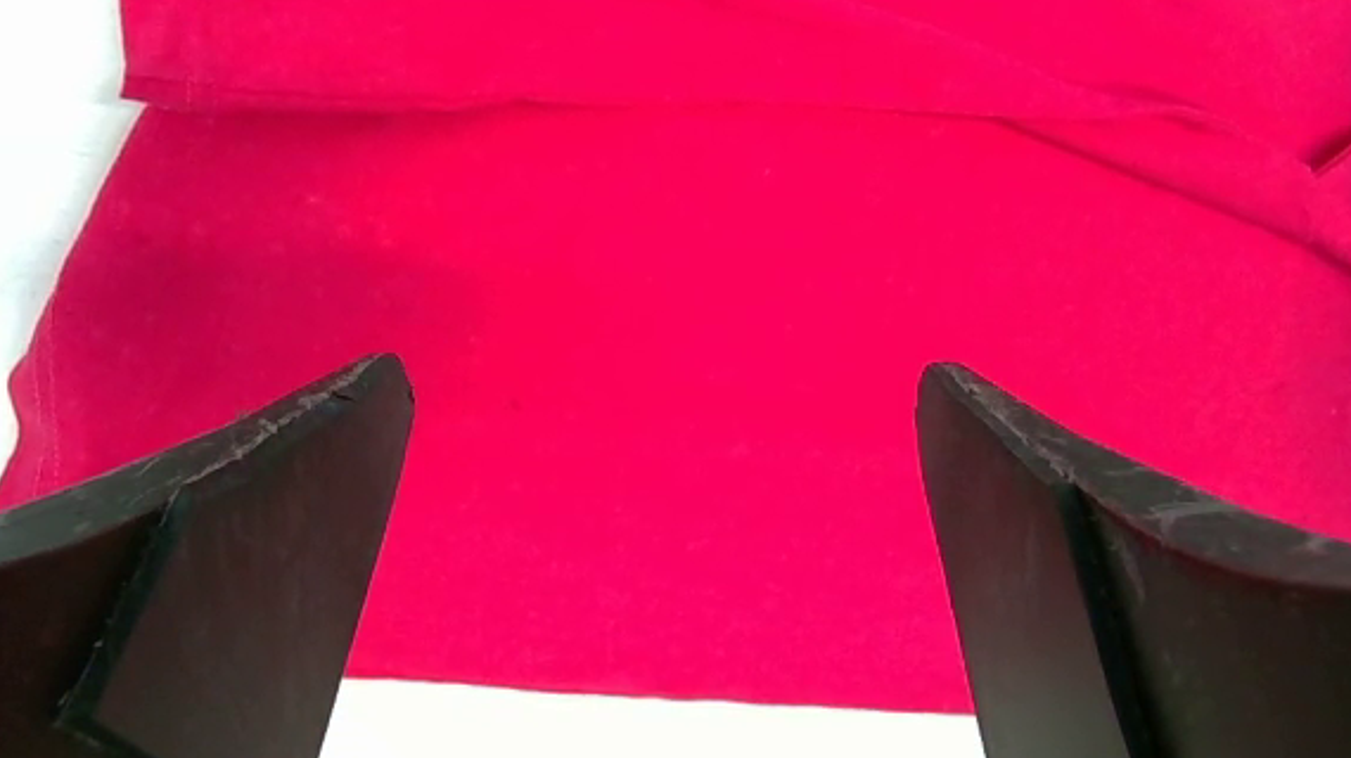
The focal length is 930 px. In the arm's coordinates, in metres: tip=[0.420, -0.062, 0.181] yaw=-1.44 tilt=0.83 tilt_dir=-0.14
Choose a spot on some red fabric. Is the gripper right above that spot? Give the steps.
Red fabric: at (747, 103)
Going straight down, the gripper lands at: (539, 282)
Gap right in the image ≈ 0.070 m
Gap up in the image ≈ 0.059 m
Image right, in the arm's axes = (cos(yaw), sin(yaw)) = (cos(-1.44), sin(-1.44)) = (0.130, -0.991)
Image up, in the arm's axes = (-sin(yaw), cos(yaw)) = (0.991, 0.130)
Move = gap right × image right + gap up × image up = 0.070 × (0.130, -0.991) + 0.059 × (0.991, 0.130) = (0.068, -0.062) m
Target = tip + move = (0.420, -0.062) + (0.068, -0.062) = (0.488, -0.124) m
Length of the move = √(0.068² + (-0.062)²) = 0.092 m
Lined up (within 0.02 m)? 0.092 ≥ 0.02, so no
